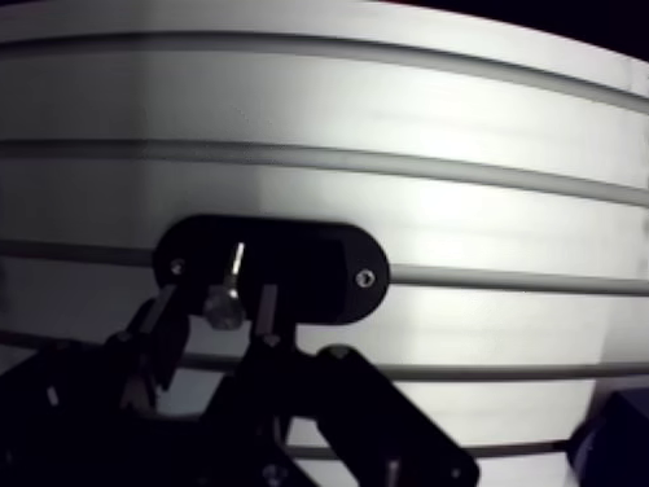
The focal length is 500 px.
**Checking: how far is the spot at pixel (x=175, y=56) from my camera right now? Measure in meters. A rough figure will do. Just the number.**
0.20

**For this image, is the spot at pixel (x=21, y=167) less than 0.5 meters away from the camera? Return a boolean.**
true

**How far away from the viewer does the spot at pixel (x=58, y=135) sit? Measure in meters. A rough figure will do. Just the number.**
0.20

